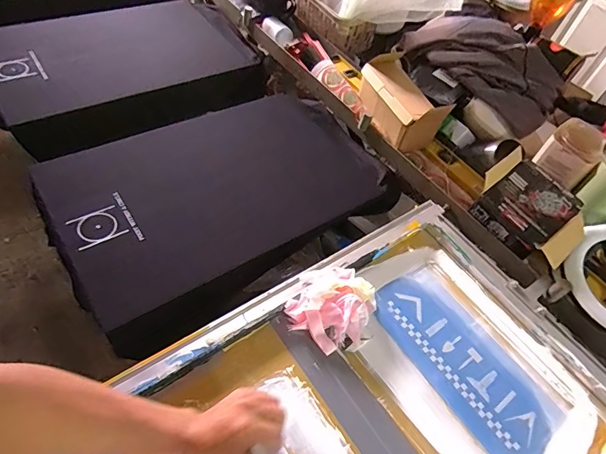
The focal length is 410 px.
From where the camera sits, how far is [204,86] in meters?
1.21

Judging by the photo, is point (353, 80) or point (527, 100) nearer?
point (527, 100)

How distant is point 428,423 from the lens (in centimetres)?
62.5

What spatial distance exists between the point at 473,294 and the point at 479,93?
52.4 cm

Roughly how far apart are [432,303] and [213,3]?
1314 mm

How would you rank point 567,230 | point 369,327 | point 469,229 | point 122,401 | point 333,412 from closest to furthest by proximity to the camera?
1. point 122,401
2. point 333,412
3. point 369,327
4. point 567,230
5. point 469,229

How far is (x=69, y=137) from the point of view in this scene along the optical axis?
42.56 inches

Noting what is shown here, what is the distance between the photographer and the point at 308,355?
663 millimetres

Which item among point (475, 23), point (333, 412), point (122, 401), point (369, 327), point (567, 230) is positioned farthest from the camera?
point (475, 23)

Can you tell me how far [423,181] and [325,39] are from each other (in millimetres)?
606

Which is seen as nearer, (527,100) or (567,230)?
(567,230)

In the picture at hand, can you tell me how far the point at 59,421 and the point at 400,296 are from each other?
559mm

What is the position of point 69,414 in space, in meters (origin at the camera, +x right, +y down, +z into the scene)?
(-0.236, 0.189, 0.410)

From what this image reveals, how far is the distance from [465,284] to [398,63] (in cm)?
61.1

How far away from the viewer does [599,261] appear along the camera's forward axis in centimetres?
89.0

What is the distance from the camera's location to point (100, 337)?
1767 millimetres

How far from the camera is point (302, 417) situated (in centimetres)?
60.7

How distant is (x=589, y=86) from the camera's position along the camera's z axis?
7.101 ft

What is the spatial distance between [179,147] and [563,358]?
89.5cm

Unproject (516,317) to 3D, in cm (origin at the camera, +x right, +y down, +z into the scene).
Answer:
(40.2, 17.1, 76.4)

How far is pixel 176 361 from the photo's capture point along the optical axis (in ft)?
2.00

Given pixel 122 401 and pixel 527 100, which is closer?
pixel 122 401

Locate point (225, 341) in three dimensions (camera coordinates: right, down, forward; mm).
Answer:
(-123, 181, 642)
